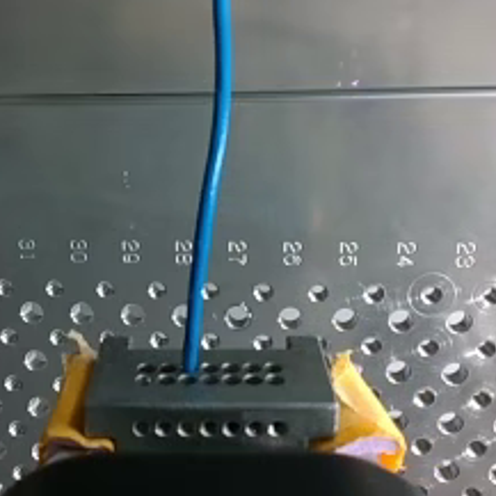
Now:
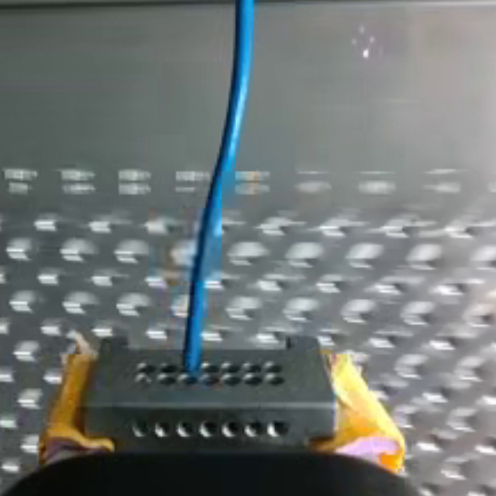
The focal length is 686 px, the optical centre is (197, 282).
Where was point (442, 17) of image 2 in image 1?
out of view
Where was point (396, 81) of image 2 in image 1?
out of view
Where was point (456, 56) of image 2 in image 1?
out of view
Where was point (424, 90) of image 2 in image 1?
out of view
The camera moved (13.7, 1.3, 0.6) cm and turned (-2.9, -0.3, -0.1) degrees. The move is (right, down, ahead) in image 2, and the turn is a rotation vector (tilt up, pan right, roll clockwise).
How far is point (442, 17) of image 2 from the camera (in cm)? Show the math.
In image 1: out of view, so can't triangulate
Depth ≈ 20.6 cm
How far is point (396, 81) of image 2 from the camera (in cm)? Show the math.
In image 1: out of view, so can't triangulate
Depth ≈ 21.3 cm
